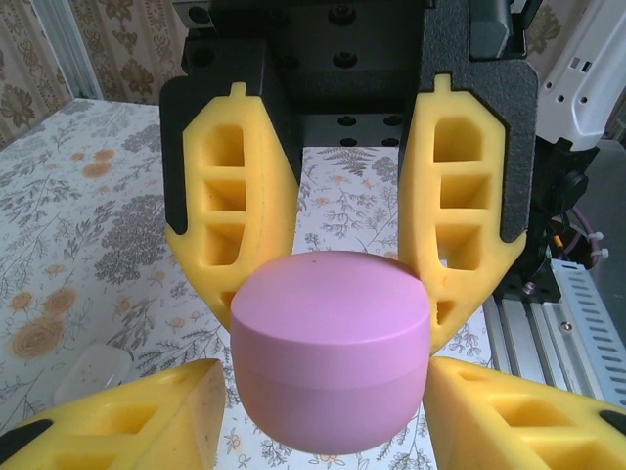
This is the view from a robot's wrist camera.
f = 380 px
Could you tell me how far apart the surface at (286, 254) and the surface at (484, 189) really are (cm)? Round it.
That's roughly 6cm.

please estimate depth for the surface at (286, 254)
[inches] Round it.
Estimated at 5in.

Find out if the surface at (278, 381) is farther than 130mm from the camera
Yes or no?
no

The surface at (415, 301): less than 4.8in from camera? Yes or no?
yes

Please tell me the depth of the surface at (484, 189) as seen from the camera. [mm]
Close to 85mm.

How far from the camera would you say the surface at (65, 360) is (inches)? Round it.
Its depth is about 14in.

